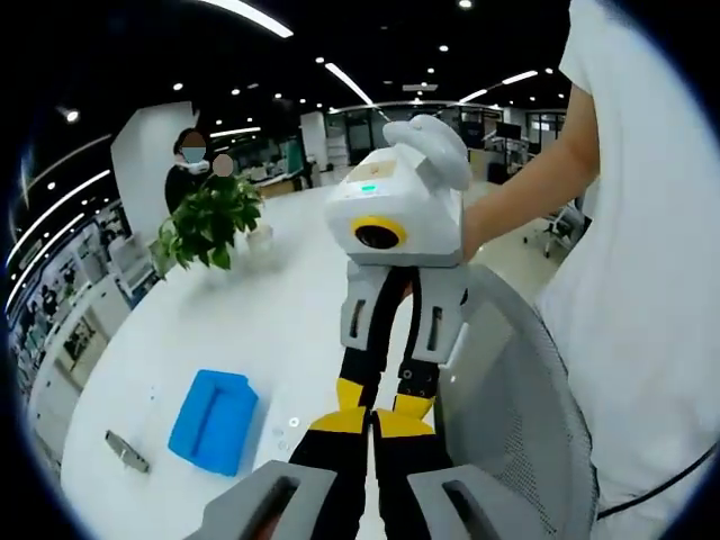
### Say the depth of the surface at (315, 127). Use meters. Roughly is fine.
Approximately 5.1 m

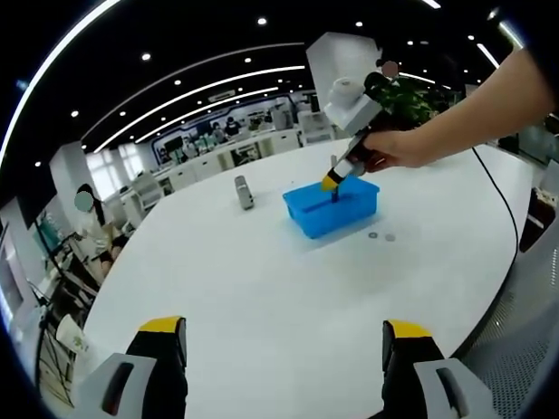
### Say the depth of the surface at (269, 242). Use meters. Roughly is fine.
Approximately 0.4 m

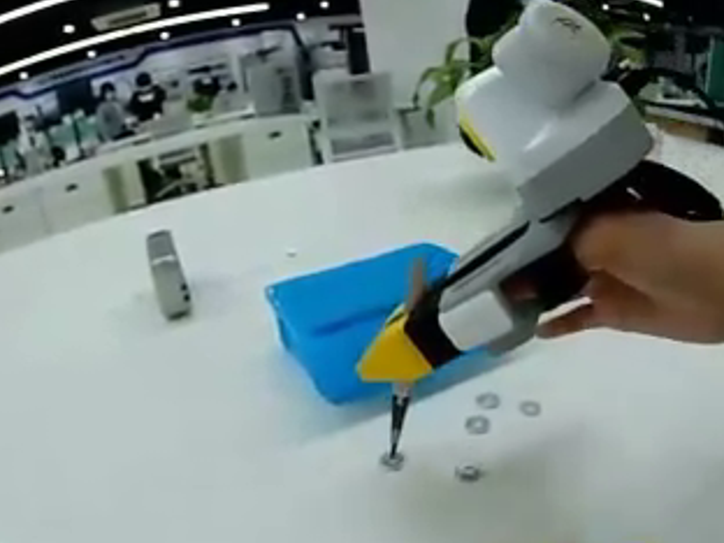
### Say the depth of the surface at (288, 416). Use meters. Roughly is fine.
Approximately 0.3 m

